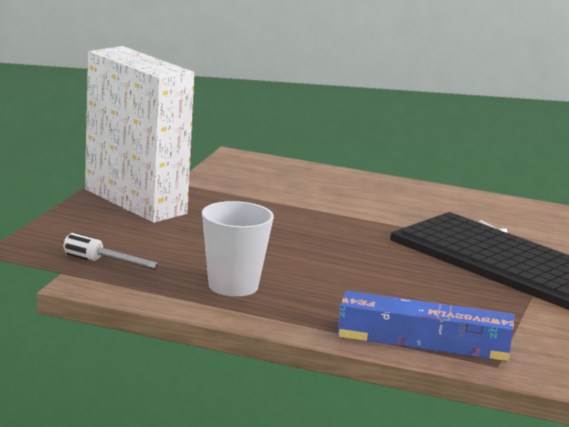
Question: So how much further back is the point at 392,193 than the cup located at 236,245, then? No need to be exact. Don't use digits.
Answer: forty-two centimetres

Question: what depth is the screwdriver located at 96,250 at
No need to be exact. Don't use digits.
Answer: one hundred seventy-eight centimetres

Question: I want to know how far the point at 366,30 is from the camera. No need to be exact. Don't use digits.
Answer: five hundred sixteen centimetres

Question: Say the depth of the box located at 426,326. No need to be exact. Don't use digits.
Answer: one hundred sixty-one centimetres

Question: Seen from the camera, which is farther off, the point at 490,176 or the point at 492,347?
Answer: the point at 490,176

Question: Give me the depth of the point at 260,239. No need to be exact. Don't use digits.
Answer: one hundred sixty-nine centimetres

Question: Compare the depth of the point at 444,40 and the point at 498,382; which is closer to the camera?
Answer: the point at 498,382

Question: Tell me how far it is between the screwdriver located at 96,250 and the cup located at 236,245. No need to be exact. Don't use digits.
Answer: twenty centimetres

